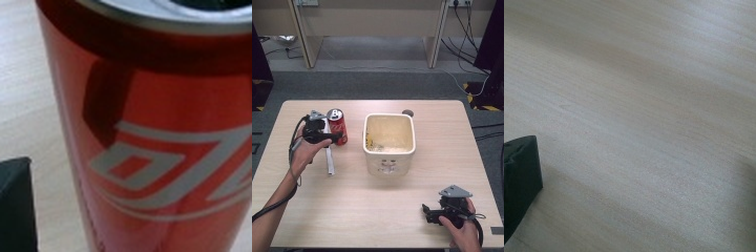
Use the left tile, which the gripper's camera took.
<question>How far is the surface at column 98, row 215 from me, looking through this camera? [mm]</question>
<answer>118</answer>
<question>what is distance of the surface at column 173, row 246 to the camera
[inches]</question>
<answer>4.6</answer>
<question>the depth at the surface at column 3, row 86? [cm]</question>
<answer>25.5</answer>
